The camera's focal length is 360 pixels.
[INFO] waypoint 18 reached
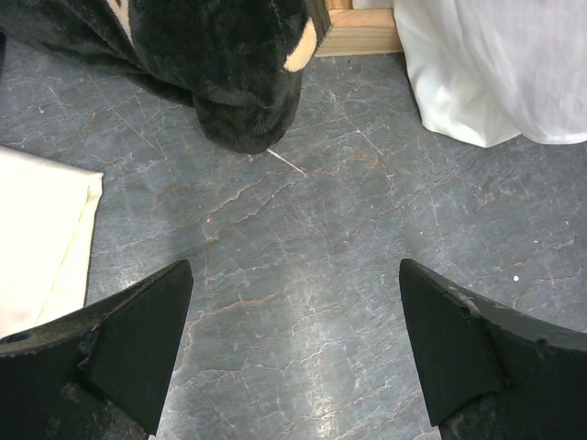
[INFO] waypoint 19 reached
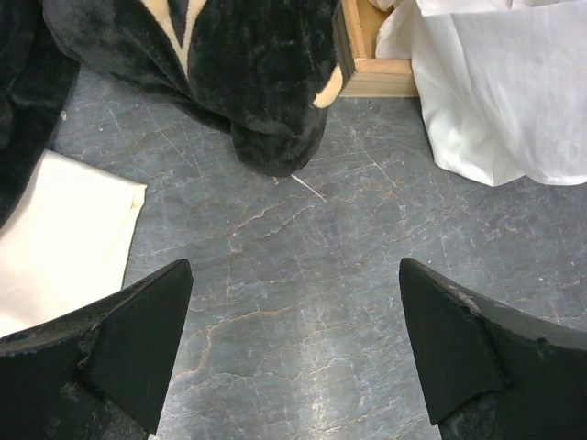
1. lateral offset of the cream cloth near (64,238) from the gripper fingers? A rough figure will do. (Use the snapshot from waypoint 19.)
left: 0.20 metres
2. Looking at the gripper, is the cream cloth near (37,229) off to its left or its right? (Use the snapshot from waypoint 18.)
left
